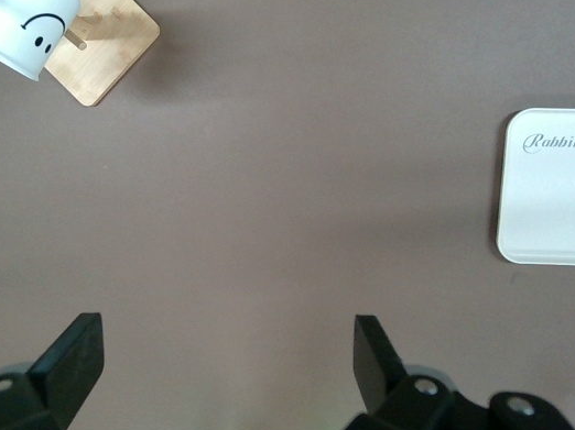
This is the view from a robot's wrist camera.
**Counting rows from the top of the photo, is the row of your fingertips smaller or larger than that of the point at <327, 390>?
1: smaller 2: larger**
1

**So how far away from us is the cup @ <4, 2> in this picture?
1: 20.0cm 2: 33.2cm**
2

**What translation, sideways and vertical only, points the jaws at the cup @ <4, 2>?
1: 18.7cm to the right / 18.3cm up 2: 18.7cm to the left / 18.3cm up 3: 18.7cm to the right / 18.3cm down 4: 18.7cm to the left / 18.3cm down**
2

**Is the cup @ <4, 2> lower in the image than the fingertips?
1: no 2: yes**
1

